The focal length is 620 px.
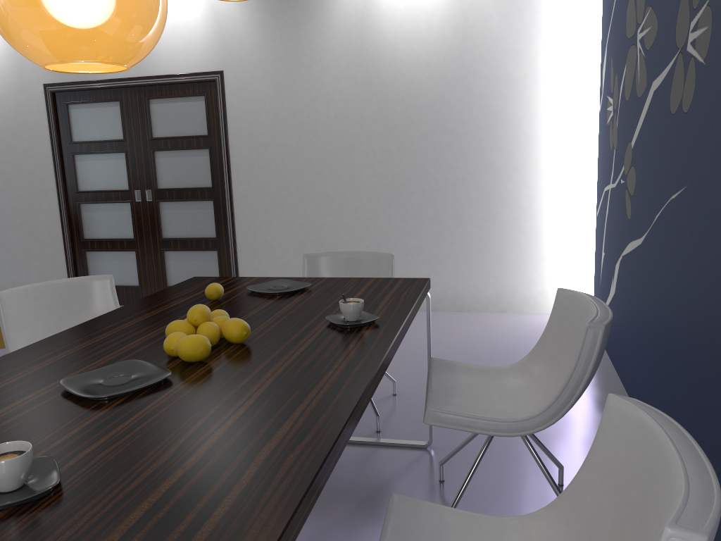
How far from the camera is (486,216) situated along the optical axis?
5.01m

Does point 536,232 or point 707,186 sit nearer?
point 707,186

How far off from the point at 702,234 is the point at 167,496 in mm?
1878

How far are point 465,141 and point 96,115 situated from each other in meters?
3.32

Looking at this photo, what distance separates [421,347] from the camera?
4.30 meters

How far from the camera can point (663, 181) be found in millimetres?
2609

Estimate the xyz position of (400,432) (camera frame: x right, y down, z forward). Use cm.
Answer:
(20, 78, 301)

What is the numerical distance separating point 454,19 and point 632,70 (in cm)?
190

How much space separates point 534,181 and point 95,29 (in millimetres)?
4123

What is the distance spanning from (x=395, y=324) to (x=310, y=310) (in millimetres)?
372

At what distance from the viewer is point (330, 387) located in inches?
58.3

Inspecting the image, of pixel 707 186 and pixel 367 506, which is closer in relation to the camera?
pixel 707 186

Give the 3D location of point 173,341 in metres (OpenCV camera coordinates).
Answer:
(-0.52, 0.20, 1.73)

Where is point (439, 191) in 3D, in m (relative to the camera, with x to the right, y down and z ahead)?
(0.63, -0.64, 5.05)

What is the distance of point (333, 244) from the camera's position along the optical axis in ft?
17.5

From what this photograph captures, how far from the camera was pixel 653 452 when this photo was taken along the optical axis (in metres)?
1.14

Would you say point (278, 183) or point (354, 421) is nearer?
point (354, 421)

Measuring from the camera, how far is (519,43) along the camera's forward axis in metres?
4.71

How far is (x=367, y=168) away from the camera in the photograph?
202 inches

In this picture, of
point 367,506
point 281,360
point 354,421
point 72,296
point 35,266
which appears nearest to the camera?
point 354,421

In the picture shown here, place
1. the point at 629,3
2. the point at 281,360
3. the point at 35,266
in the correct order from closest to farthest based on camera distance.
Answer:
the point at 281,360
the point at 629,3
the point at 35,266

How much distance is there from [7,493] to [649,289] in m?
2.65

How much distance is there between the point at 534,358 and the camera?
2367 mm
